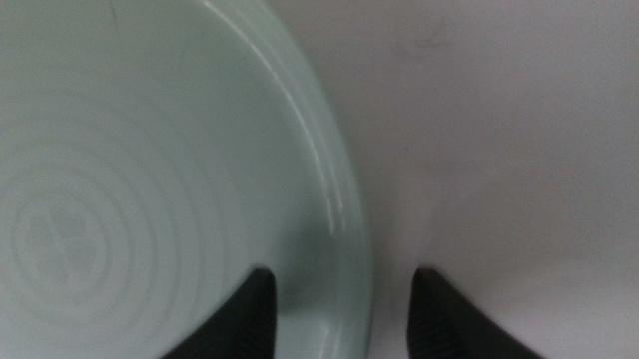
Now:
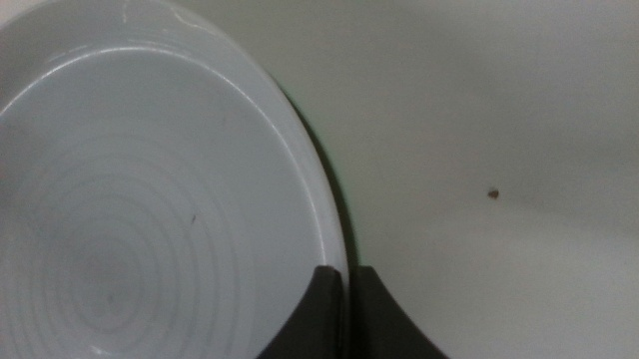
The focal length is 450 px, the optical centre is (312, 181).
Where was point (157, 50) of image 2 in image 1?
out of view
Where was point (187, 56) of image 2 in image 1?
out of view
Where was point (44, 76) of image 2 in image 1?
out of view
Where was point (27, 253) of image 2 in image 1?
out of view
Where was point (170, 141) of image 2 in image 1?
out of view
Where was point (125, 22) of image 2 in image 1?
out of view
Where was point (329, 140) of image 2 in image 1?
out of view
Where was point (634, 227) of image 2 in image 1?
out of view
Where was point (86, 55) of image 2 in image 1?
out of view
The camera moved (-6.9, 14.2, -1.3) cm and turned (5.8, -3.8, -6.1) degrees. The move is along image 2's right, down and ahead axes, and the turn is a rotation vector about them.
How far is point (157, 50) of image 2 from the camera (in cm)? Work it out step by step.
Match in image 1: out of view, so can't triangulate
Depth by eye: about 16.0 cm
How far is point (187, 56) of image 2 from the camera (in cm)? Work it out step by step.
Match in image 1: out of view, so can't triangulate
Depth by eye: about 15.7 cm
